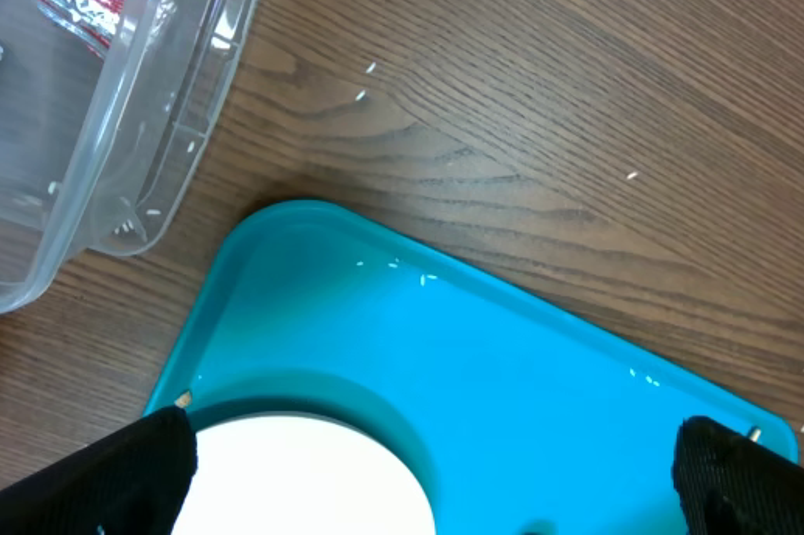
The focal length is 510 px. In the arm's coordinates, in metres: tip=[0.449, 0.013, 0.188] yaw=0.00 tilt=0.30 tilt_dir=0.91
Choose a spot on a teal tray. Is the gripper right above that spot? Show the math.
Teal tray: at (350, 327)
Spot straight below the gripper: (370, 245)
Error right in the image ≈ -0.012 m
Error up in the image ≈ -0.048 m
Image right, in the arm's axes = (cos(yaw), sin(yaw)) = (cos(0.00), sin(0.00)) = (1.000, 0.000)
Image up, in the arm's axes = (-sin(yaw), cos(yaw)) = (0.000, 1.000)
Move = error right × image right + error up × image up = -0.012 × (1.000, 0.000) + (-0.048) × (0.000, 1.000) = (-0.012, -0.048) m
New position = tip + move = (0.449, 0.013) + (-0.012, -0.048) = (0.437, -0.035) m
Length of the move = √((-0.012)² + (-0.048)²) = 0.049 m
Lined up (within 0.02 m)? 0.049 ≥ 0.02, so no
